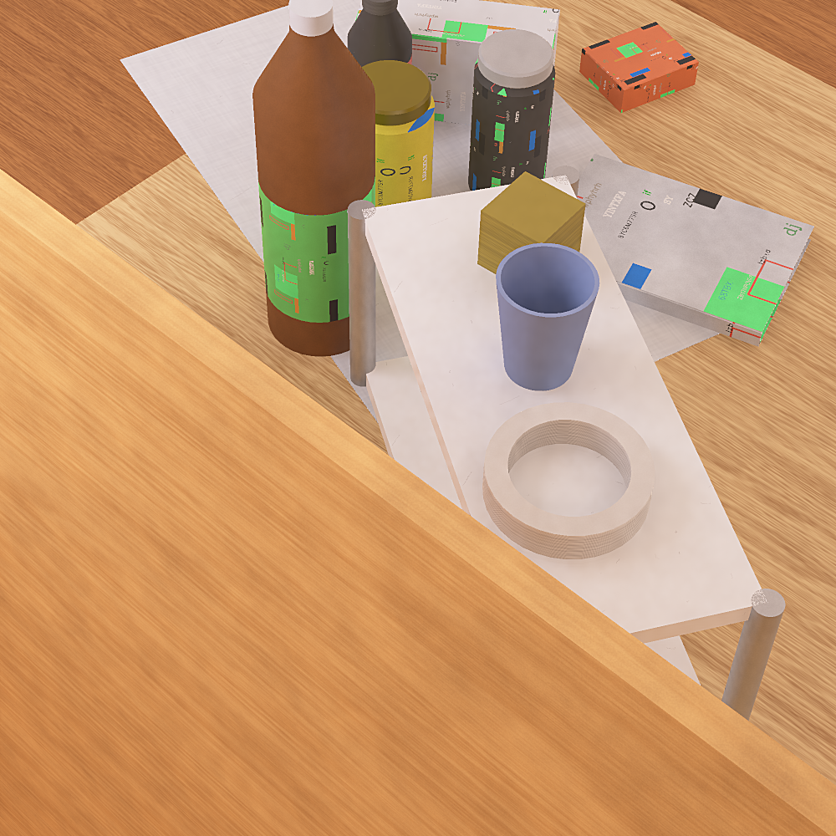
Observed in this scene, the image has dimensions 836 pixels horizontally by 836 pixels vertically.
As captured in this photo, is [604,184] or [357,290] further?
[604,184]

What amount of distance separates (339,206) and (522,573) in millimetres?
572

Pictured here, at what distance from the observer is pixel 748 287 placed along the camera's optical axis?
4.718ft

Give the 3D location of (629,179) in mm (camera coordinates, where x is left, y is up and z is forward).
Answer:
(-184, 208, 1520)

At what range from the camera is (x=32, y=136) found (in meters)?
2.624

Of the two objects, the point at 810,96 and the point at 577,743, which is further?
the point at 810,96

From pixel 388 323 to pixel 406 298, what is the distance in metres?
0.234

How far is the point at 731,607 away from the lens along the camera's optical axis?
103.6 cm

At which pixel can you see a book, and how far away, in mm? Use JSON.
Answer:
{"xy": [691, 248], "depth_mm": 1466}

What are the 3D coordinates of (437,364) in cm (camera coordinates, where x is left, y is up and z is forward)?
(-1.3, 3.5, 115.6)

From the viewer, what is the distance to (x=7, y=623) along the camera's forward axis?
1360mm

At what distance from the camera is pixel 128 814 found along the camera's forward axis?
1.437 meters

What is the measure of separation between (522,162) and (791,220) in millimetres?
236

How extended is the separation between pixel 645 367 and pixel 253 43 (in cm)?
66.8

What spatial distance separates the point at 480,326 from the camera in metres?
1.179

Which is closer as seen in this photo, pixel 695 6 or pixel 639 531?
pixel 639 531

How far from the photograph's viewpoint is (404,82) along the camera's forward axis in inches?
55.00

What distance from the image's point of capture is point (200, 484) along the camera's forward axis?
0.930 metres
